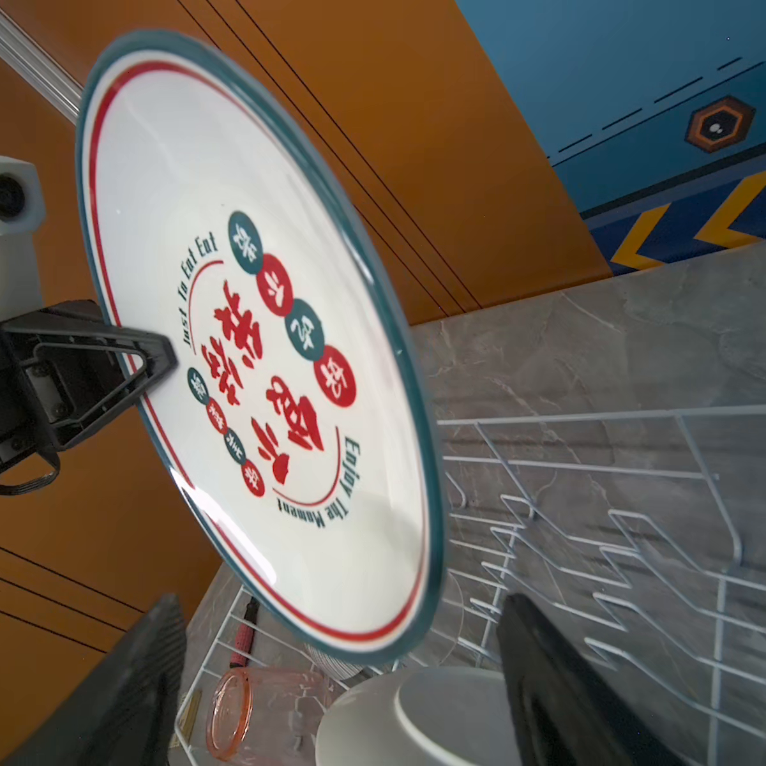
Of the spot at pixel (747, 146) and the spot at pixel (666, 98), the spot at pixel (666, 98) is higher.
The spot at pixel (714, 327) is 0 centimeters above the table.
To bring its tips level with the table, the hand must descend 30 centimeters.
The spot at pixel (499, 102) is 23 centimeters above the table.
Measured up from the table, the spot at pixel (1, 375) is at 39 centimeters.
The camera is 36 centimeters above the table.
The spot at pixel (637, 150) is 12 centimeters above the table.
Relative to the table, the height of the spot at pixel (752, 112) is 11 centimeters.
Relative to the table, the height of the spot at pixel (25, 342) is 39 centimeters.
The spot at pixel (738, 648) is 0 centimeters above the table.
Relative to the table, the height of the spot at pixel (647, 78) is 17 centimeters.
